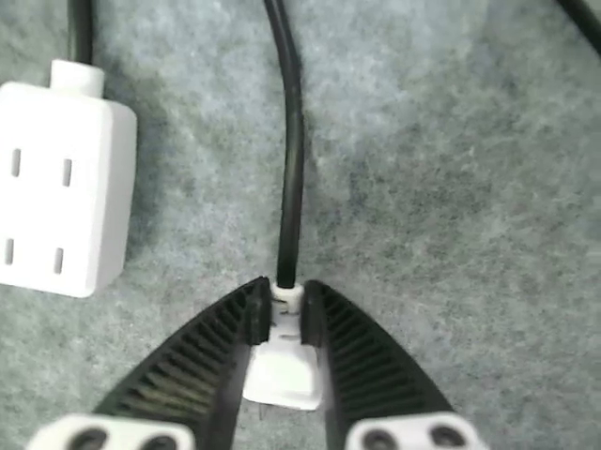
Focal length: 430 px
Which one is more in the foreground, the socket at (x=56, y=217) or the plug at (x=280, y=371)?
the socket
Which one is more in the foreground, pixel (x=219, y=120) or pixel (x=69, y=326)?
pixel (x=219, y=120)
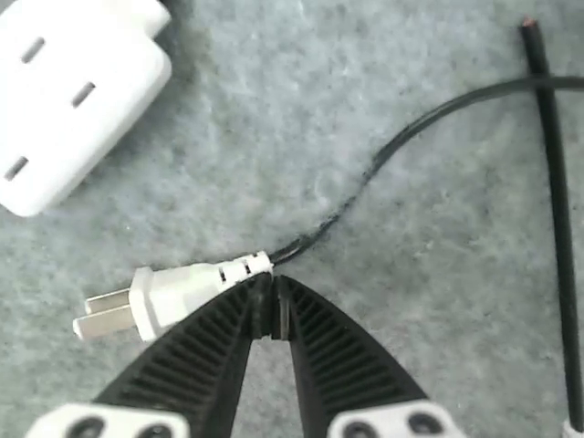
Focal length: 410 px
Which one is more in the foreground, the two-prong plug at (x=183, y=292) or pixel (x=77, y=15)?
pixel (x=77, y=15)
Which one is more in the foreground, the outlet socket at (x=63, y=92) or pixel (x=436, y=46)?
the outlet socket at (x=63, y=92)
